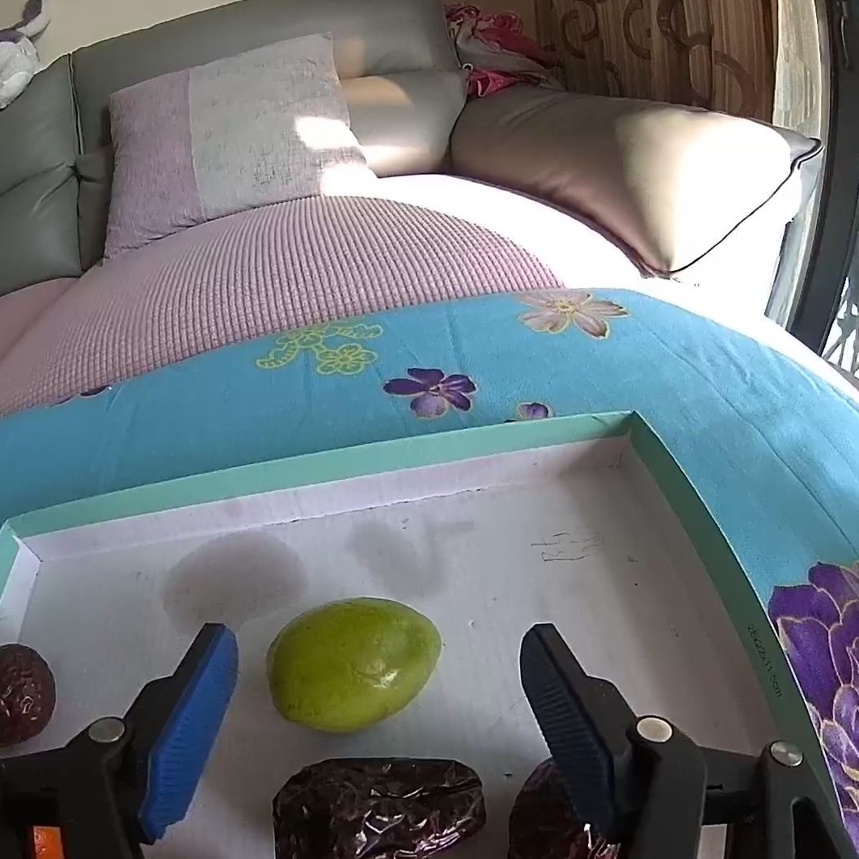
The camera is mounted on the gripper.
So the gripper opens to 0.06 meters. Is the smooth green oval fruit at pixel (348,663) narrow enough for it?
yes
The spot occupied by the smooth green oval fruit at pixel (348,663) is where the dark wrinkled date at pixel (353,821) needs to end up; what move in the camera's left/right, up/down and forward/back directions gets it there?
left by 0.002 meters, up by 0.032 meters and forward by 0.028 meters
